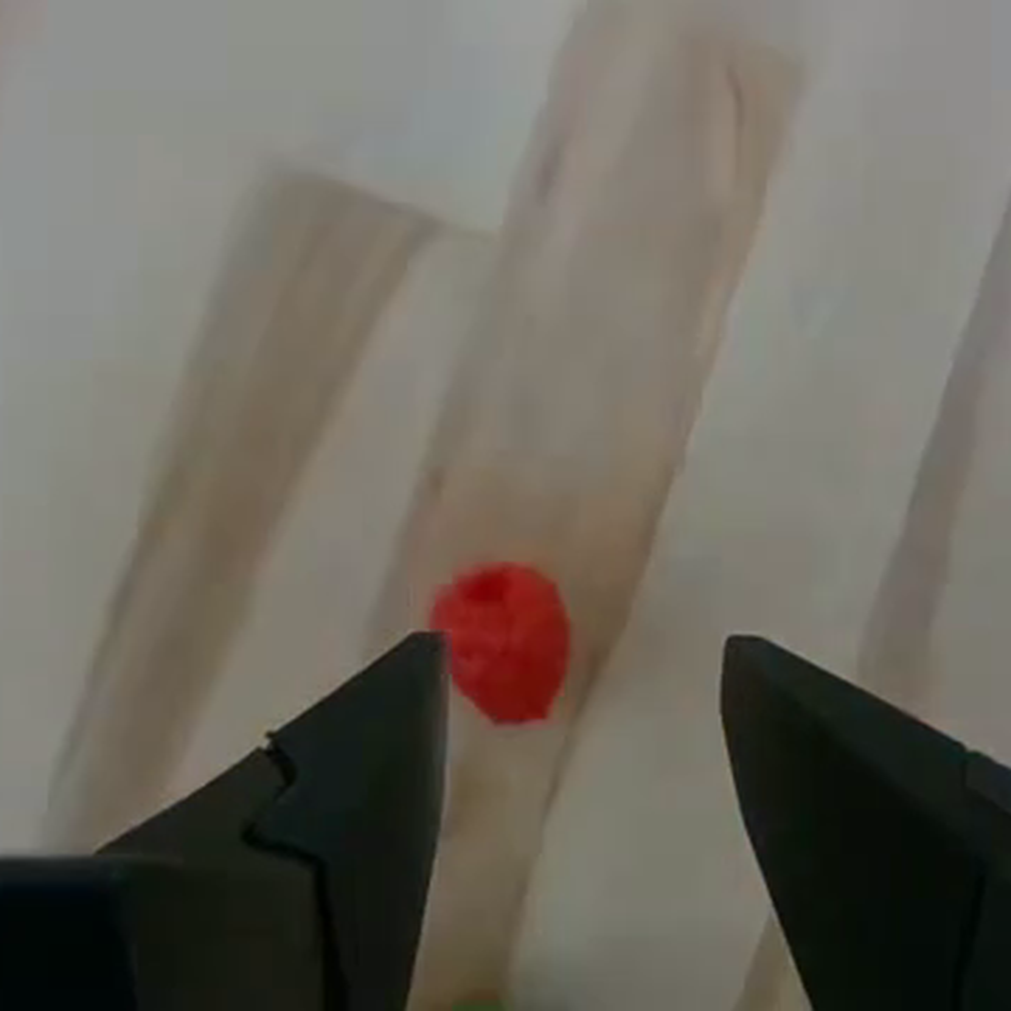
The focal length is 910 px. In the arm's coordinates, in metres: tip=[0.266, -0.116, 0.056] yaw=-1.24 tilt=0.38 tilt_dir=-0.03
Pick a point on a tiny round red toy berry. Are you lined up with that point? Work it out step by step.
Tiny round red toy berry: at (504, 641)
Going straight down, the gripper lands at: (523, 624)
Gap right in the picture: about -0.003 m
Gap up in the picture: about -0.002 m
Picture right, in the arm's axes = (cos(yaw), sin(yaw)) = (cos(-1.24), sin(-1.24)) = (0.325, -0.946)
Picture up, in the arm's axes = (-sin(yaw), cos(yaw)) = (0.946, 0.325)
Move = gap right * picture right + gap up * picture up = -0.003 * (0.325, -0.946) + (-0.002) * (0.946, 0.325) = (-0.003, 0.002) m
New position = tip + move = (0.266, -0.116) + (-0.003, 0.002) = (0.263, -0.114) m
Length of the move = sqrt((-0.003)^2 + 0.002^2) = 0.004 m
Lined up (within 0.02 m)? 0.004 < 0.02, so yes
